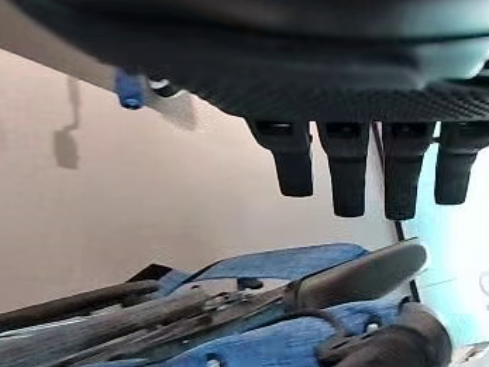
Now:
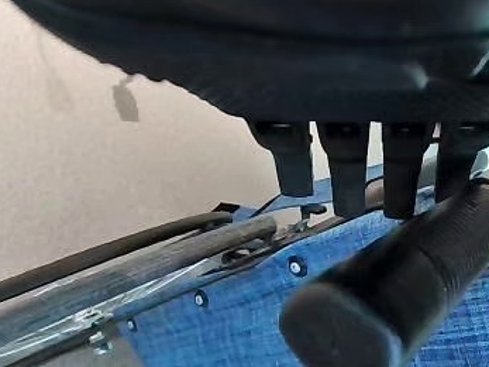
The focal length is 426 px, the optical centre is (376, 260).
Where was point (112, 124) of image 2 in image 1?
[45, 170]
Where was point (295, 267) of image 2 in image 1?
[212, 365]
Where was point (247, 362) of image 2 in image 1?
out of view
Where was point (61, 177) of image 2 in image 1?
out of view
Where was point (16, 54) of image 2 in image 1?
out of view
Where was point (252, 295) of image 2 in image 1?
out of view
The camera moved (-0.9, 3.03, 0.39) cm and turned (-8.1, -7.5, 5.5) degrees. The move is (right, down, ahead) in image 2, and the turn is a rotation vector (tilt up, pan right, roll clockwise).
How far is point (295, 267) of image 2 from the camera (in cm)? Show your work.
In image 1: (212, 365)
Lens distortion: small
Without the rotation = (212, 365) rotated by (8.1, 7.5, -5.5) degrees = (284, 312)
Disparity in y = 312 − 267 = 45 px
Pixels from centre = 312 − 260 = 52 px
Depth = (focal length × move down − pixels from centre × move ahead) / disparity = (426 × 3.03 − 52 × 0.39) / 45 = (1290.78 − 20.28) / 45 = 1270.5 / 45 = 28.2 cm
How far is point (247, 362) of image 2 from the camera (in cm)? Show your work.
In image 1: out of view, so can't triangulate
Depth ≈ 32.6 cm
